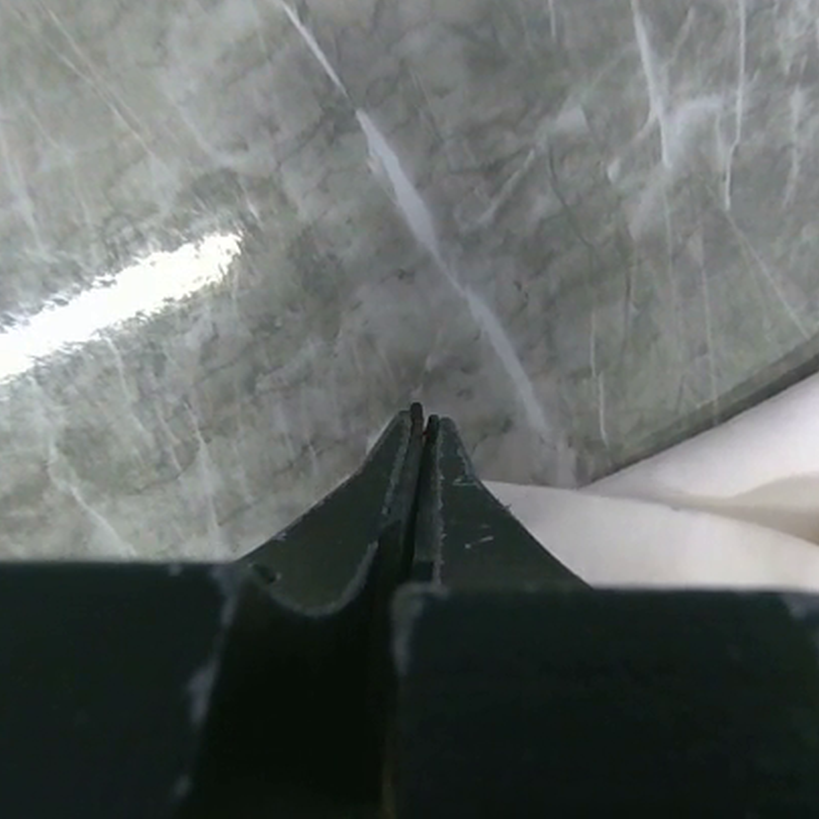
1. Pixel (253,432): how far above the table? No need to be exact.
0 centimeters.
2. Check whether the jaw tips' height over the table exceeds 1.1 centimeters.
Yes.
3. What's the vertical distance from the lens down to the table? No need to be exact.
17 centimeters.
